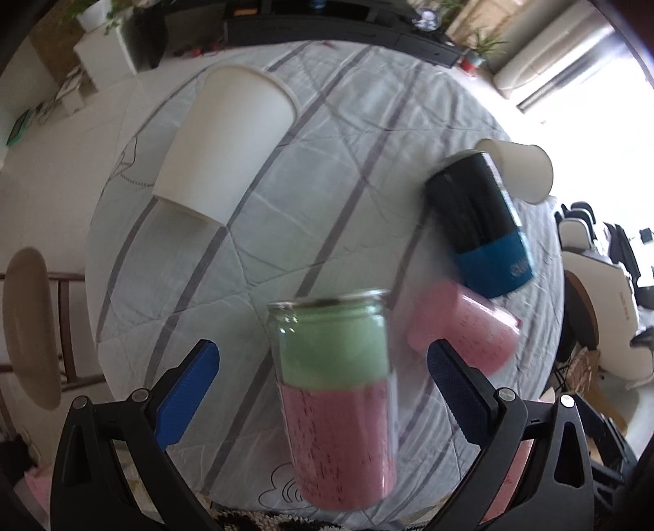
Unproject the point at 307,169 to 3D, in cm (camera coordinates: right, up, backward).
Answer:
(-1.0, 7.5, -18.0)

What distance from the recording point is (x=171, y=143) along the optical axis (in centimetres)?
15.9

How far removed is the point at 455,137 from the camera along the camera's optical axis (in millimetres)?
220

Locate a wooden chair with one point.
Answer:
(29,327)

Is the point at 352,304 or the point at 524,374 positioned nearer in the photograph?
the point at 352,304

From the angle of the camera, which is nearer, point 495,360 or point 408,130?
point 495,360

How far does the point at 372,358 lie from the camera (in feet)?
0.36

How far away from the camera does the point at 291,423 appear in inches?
4.40

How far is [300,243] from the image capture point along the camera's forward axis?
172 mm

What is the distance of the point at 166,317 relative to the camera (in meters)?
0.14

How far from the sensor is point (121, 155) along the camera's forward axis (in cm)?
15.2

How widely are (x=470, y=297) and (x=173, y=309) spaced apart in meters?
0.20

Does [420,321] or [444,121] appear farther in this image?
[444,121]

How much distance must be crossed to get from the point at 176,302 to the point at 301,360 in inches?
3.87

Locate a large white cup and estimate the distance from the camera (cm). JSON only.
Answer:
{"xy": [225, 139], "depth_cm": 11.5}

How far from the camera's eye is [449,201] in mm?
167

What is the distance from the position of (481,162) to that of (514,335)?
12.7cm

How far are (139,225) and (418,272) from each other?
217 millimetres

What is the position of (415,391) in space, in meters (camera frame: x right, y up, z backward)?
(0.075, -0.098, -0.175)
